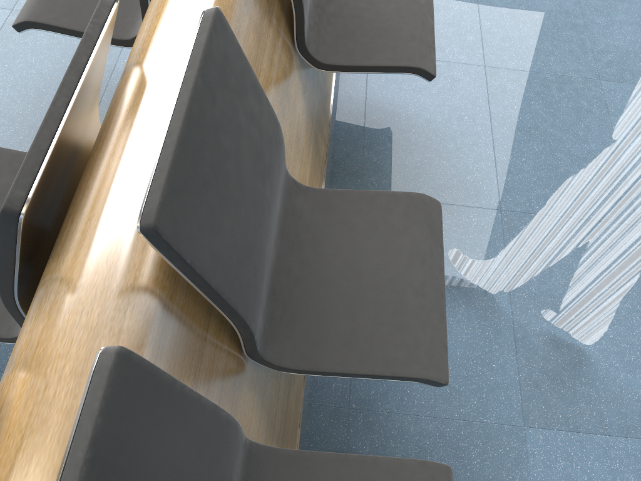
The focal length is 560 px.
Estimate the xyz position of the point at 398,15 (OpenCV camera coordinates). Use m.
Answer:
(0.25, -0.73, 1.81)

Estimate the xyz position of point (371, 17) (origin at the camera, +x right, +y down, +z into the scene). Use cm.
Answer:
(17, -73, 181)

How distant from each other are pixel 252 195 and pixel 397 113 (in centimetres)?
122

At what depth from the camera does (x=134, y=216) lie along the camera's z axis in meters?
0.88

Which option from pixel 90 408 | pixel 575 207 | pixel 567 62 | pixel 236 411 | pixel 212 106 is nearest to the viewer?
pixel 90 408

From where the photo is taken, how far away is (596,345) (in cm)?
169

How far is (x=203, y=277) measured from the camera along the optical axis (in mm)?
861

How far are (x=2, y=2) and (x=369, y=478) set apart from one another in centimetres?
237

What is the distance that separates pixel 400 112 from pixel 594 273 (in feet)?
3.27

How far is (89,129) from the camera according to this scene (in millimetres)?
1226

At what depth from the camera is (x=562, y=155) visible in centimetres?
210

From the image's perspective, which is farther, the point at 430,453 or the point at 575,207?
the point at 430,453

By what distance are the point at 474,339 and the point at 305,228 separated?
2.20 feet

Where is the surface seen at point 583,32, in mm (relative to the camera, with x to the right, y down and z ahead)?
(1184, -934, 2498)

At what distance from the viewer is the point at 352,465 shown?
1082 millimetres

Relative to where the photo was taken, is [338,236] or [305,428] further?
[305,428]

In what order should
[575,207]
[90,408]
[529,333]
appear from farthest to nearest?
[529,333] > [575,207] > [90,408]

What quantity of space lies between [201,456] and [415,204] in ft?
2.74

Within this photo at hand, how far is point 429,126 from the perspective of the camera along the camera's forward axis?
2119 mm

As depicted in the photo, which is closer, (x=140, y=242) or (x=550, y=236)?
(x=140, y=242)

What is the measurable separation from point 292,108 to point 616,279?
0.98 m

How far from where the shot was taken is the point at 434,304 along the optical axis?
127cm

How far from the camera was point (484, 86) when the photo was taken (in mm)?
2260
